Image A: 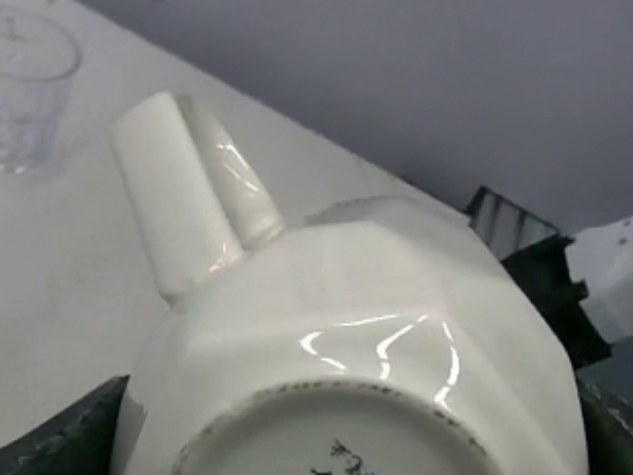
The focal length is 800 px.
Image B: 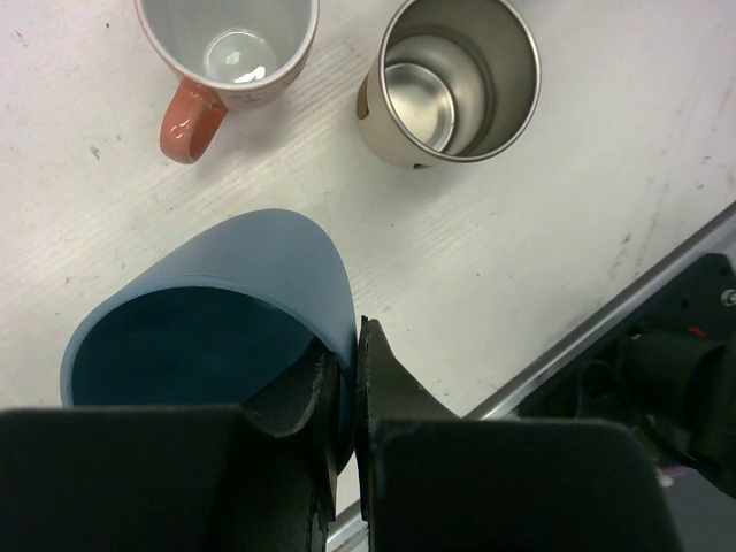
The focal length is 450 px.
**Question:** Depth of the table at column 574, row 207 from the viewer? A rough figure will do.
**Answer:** About 31 centimetres

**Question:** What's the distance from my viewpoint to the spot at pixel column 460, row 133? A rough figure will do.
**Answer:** About 28 centimetres

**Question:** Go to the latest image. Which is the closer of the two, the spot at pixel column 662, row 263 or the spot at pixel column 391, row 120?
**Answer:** The spot at pixel column 391, row 120

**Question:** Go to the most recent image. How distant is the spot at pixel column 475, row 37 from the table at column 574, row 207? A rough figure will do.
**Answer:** About 14 centimetres

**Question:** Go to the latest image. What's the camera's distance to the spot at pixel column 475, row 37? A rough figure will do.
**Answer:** About 23 centimetres

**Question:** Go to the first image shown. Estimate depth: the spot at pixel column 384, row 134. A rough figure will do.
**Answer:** About 84 centimetres

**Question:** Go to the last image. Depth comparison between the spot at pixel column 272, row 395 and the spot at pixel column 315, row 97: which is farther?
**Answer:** The spot at pixel column 315, row 97

